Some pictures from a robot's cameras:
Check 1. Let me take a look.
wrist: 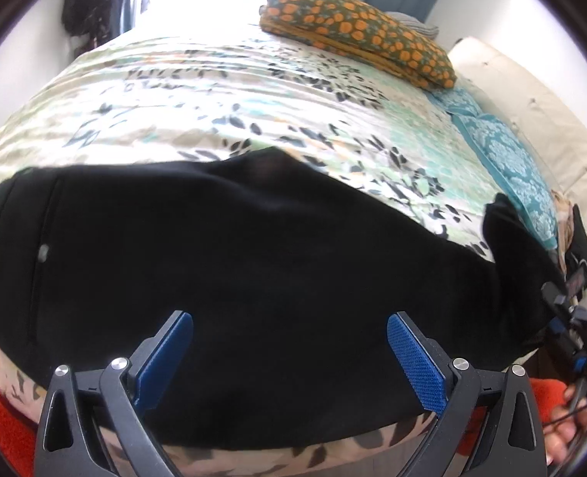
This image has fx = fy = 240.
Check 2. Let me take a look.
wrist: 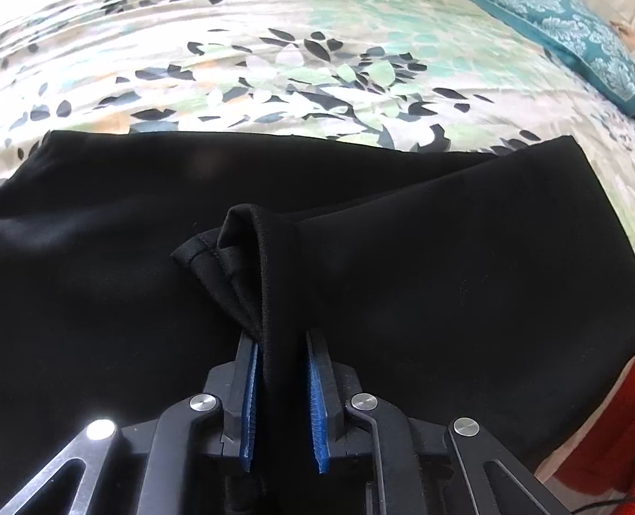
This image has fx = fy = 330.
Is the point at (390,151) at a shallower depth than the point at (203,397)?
No.
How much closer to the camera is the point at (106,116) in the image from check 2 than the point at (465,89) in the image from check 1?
70.2 cm.
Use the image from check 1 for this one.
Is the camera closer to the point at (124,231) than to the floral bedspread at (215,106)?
Yes.
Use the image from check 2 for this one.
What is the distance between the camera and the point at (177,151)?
About 14.9 cm.
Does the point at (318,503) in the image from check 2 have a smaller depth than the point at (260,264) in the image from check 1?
Yes.
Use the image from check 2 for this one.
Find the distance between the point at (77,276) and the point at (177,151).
About 7.8 cm.
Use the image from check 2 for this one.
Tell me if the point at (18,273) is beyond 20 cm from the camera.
No.
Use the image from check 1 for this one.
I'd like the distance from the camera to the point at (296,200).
About 20.8 cm.
